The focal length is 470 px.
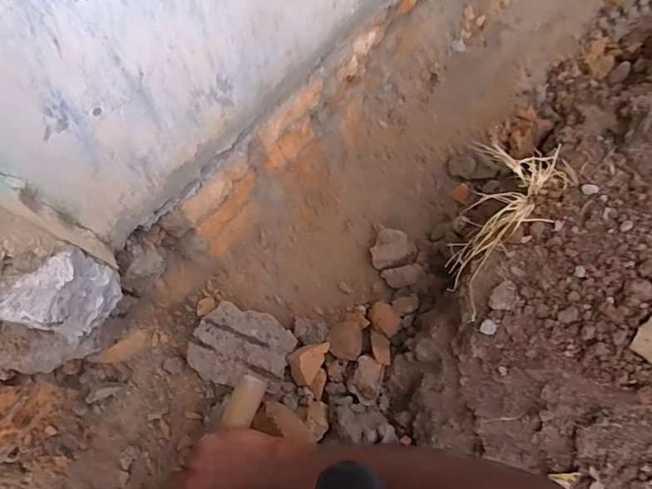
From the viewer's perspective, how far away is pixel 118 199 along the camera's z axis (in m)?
0.465

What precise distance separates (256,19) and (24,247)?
0.286 m

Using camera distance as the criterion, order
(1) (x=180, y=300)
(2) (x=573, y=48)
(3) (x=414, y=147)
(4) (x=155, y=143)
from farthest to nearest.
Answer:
(2) (x=573, y=48)
(3) (x=414, y=147)
(1) (x=180, y=300)
(4) (x=155, y=143)

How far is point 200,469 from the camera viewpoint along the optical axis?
1.455ft

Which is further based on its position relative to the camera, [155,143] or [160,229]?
[160,229]

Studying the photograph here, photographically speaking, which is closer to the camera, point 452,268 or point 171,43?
point 171,43

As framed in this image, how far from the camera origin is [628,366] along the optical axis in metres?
0.468

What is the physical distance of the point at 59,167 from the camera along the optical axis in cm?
37.2

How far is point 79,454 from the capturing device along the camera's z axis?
0.661 metres

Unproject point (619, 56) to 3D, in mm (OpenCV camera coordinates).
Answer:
(525, -330, 913)

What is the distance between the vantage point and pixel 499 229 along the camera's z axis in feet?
1.914

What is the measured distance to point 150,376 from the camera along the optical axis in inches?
27.36

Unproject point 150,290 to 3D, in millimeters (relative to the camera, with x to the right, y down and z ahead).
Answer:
(-254, 69, 672)

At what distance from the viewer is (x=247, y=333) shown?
0.691 meters

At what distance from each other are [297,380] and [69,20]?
0.521 m

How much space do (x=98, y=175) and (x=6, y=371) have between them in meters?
0.282

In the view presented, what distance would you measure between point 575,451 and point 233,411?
36.0 centimetres

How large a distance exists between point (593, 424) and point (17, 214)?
0.536 metres

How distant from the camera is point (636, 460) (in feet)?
1.450

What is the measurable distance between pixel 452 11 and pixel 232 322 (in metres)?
0.685

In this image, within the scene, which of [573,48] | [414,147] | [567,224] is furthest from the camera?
[573,48]

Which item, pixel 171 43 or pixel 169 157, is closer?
pixel 171 43

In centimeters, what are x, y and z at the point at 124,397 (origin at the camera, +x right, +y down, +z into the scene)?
(-30.5, 23.3, 68.1)
